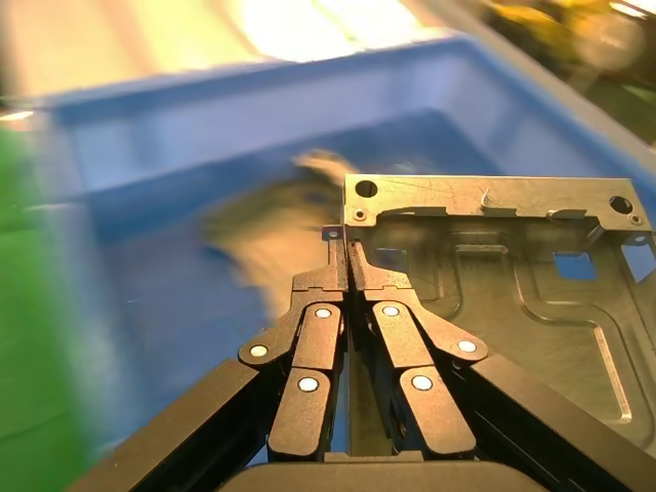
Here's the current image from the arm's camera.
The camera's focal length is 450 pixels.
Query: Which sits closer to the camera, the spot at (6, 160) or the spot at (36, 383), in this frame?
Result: The spot at (36, 383)
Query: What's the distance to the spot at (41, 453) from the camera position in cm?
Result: 41.5 cm
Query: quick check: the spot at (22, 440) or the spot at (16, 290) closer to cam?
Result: The spot at (22, 440)
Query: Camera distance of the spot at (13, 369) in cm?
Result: 45.5 cm
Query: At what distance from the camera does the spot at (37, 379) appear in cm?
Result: 45.7 cm
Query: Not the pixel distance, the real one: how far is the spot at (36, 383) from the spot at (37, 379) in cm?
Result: 0.5 cm
